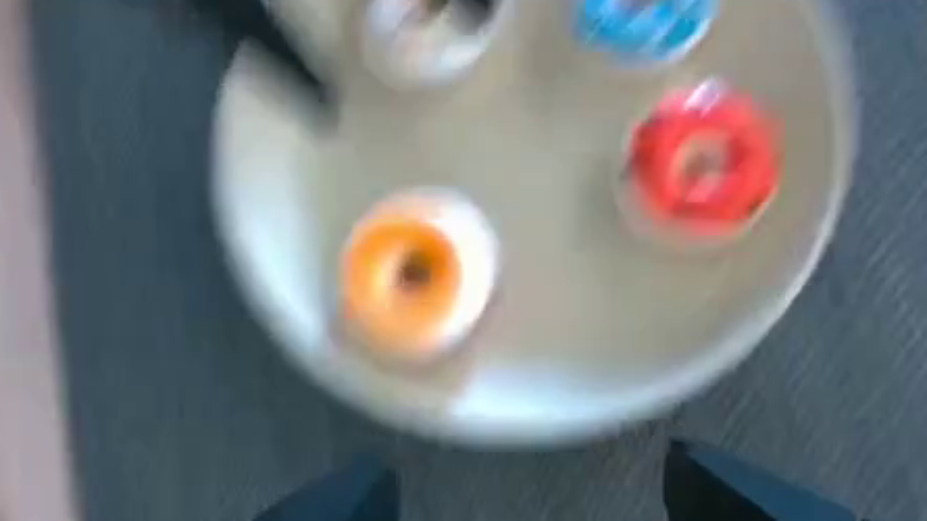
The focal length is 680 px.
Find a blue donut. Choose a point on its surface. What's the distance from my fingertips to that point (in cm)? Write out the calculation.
Where the fingertips would meet: at (547, 477), depth: about 10.9 cm
Blue donut: at (648, 30), depth: about 21.3 cm
Forward = object depth - fingertip depth = 21.3 - 10.9 = 10.4 cm
Right of the fingertips: about 4.2 cm
Down from the fingertips: about -12.2 cm
Straight-line distance = sqrt(forward^2 + right^2 + down^2) = sqrt(10.4^2 + 4.2^2 + (-12.2)^2) = 16.6 cm
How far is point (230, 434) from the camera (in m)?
0.229
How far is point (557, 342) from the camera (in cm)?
21.8
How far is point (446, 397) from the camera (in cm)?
20.9
